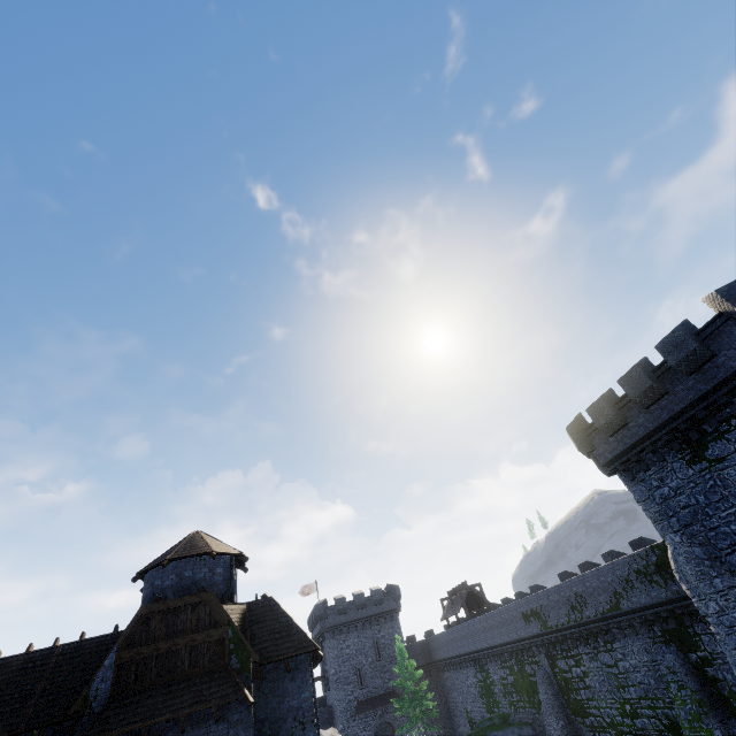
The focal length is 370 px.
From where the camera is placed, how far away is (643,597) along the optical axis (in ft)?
71.4

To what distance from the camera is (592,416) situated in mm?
20359

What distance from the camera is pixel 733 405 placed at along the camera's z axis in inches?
597

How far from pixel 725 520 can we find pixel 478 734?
97.6 ft

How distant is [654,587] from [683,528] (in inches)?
260

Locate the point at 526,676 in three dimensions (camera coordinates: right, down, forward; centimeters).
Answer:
(1391, 2716, 3238)

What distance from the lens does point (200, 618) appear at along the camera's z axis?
17.1 meters

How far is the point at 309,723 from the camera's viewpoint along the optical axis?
17625mm

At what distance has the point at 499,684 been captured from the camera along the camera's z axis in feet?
118

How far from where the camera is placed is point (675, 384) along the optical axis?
16828mm

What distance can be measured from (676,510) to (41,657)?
31.6 m

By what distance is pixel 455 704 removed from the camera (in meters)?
44.2

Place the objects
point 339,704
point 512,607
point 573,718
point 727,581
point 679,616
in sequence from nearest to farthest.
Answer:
point 727,581
point 679,616
point 573,718
point 512,607
point 339,704

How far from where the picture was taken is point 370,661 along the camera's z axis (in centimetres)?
4559

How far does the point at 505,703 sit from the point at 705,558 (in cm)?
3037

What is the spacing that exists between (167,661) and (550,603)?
26.8 m

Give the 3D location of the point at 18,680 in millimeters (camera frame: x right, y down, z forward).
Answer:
(-16257, 14543, 17141)

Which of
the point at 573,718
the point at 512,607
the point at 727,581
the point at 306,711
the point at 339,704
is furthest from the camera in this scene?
the point at 339,704

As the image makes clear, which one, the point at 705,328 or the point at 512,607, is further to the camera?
the point at 512,607

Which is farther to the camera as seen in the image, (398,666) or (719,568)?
(398,666)

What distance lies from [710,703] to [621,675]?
580 centimetres

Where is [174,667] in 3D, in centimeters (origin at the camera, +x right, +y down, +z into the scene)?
(-831, 1285, 1579)

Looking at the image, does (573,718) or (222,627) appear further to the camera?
(573,718)
